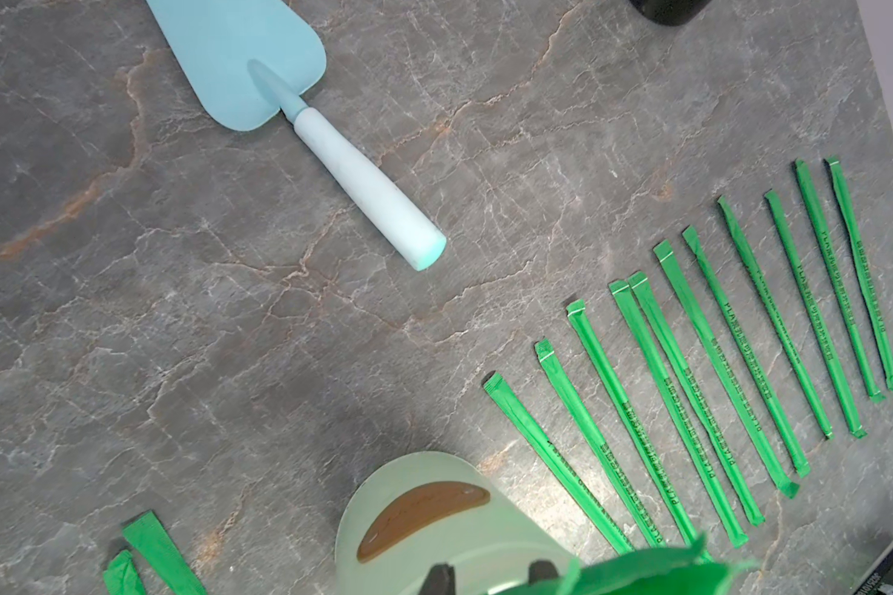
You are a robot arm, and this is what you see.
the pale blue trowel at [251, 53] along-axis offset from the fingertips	0.207 m
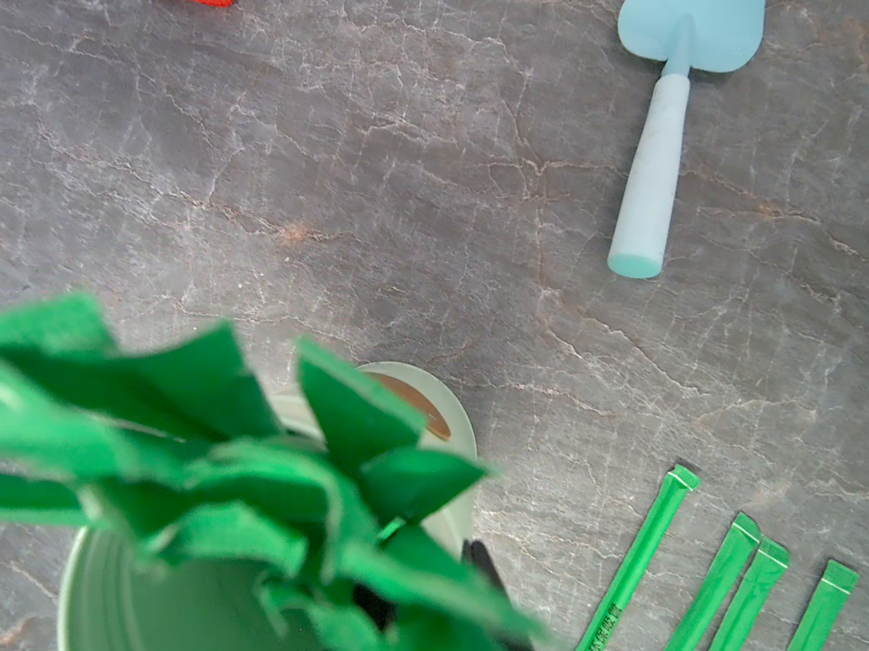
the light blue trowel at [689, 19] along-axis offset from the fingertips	0.213 m
